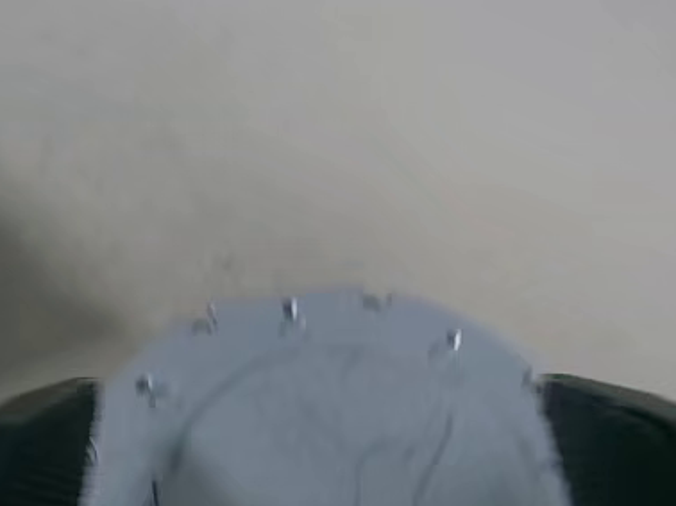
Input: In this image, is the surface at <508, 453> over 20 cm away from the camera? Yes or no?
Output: No.
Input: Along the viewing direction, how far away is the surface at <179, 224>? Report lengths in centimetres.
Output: 21.0 cm.
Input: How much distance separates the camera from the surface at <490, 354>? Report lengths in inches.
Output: 4.3 in.
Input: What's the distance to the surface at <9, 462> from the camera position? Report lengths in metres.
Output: 0.065 m.
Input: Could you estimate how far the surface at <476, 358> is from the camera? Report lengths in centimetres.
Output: 10.8 cm.
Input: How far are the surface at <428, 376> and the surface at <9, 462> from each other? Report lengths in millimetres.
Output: 62 mm.
